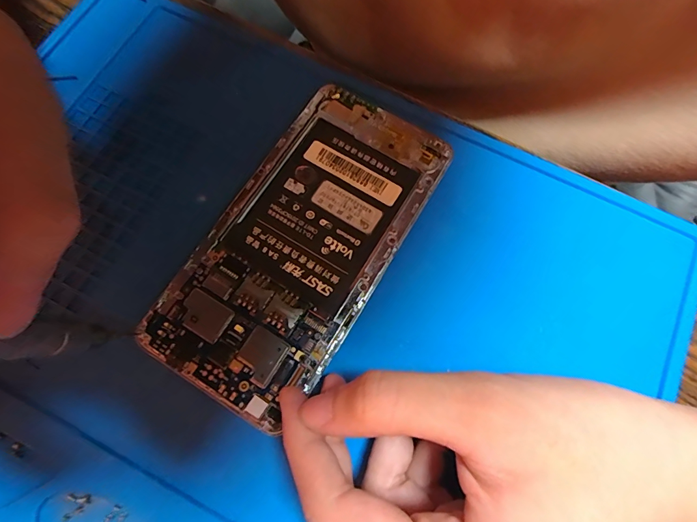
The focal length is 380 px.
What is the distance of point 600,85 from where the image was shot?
8.56 inches

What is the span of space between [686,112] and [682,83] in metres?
0.018

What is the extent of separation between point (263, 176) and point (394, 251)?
6.5 centimetres

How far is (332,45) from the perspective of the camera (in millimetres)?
288

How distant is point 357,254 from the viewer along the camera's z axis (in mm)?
158

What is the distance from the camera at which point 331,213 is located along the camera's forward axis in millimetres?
163

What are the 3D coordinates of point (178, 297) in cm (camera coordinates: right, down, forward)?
(-6.7, 1.4, 14.9)

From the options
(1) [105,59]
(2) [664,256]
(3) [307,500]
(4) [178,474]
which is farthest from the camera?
(1) [105,59]

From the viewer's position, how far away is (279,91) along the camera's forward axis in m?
0.185

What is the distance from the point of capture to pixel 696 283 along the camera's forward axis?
0.160 m

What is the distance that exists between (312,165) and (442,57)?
150mm

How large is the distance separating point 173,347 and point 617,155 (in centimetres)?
23.6

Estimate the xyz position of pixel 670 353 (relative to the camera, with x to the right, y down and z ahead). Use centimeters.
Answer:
(12.8, 3.7, 15.2)

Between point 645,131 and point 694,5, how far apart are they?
0.054 m

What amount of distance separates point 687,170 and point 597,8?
0.088m

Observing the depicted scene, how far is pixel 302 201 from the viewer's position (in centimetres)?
16.4

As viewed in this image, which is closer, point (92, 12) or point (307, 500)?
point (307, 500)

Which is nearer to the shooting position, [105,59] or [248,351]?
[248,351]

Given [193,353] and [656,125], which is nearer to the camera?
[193,353]

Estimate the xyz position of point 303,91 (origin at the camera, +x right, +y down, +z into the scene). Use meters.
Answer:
(-0.022, -0.082, 0.184)

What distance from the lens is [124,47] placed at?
190 millimetres

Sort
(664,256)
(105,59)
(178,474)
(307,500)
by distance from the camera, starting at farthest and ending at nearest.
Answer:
(105,59) → (664,256) → (178,474) → (307,500)

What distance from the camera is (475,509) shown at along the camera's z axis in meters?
0.093
